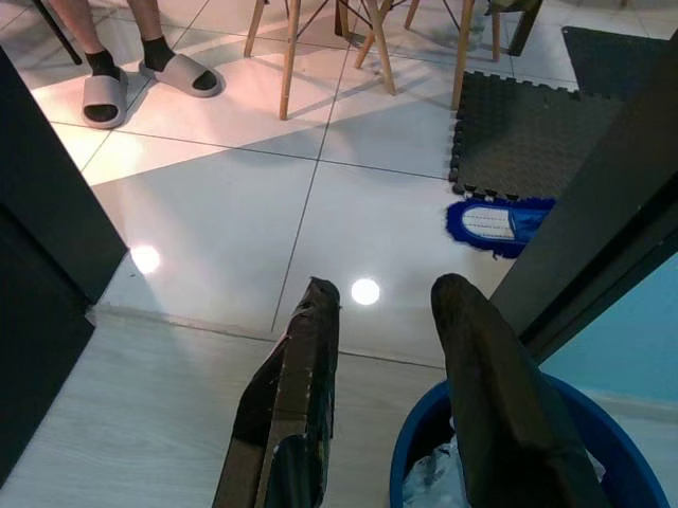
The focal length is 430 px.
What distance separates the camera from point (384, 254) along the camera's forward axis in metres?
0.983

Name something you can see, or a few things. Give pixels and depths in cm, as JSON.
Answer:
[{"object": "bin", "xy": [417, 461], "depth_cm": 58.2}]

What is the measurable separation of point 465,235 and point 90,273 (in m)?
0.786

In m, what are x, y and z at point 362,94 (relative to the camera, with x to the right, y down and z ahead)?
(0.064, -0.495, 1.329)

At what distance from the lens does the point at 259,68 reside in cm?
138.2

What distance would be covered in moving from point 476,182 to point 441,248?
230 mm

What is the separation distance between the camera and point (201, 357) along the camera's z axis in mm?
827

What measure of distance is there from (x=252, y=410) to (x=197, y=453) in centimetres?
76.4

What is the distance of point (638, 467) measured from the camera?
488 mm

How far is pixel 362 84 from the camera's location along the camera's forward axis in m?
1.363

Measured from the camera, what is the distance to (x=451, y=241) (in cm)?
101.3

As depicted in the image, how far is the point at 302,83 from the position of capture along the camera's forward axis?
4.428 ft

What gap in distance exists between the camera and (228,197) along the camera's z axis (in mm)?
1058

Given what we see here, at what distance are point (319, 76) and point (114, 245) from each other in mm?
819

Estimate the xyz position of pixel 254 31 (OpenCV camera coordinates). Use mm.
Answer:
(-265, -694, 1340)

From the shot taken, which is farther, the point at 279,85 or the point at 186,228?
the point at 279,85

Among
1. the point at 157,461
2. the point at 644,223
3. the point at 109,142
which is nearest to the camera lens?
the point at 644,223
